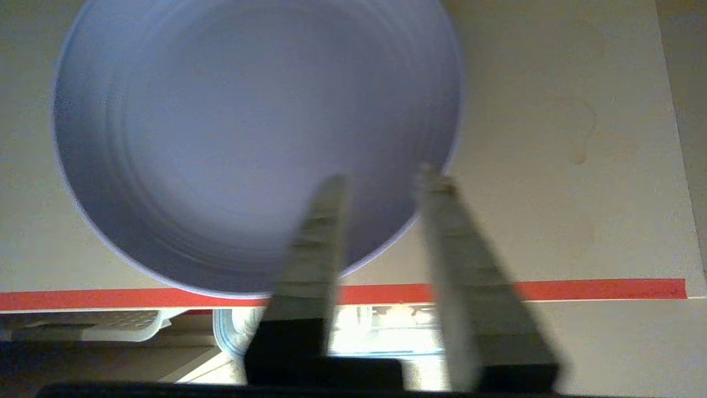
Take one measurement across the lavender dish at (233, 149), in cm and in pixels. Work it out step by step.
Actual span ~ 18.9 cm
Edge pixels: (55, 149), (455, 149)
Apparent span = 455 - 55 = 400 px
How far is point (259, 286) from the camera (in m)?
0.16
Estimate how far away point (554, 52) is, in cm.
20.3
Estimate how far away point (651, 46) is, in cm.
19.9
